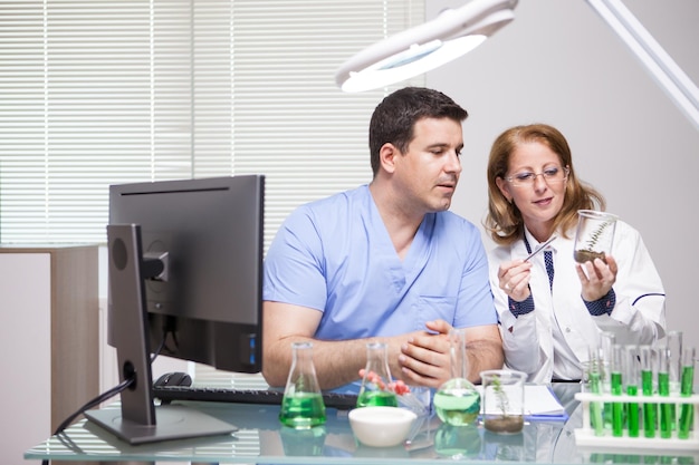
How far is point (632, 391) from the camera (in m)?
1.287
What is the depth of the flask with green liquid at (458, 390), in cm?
140.0
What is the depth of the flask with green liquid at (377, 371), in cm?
139.2
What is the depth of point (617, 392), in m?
1.297
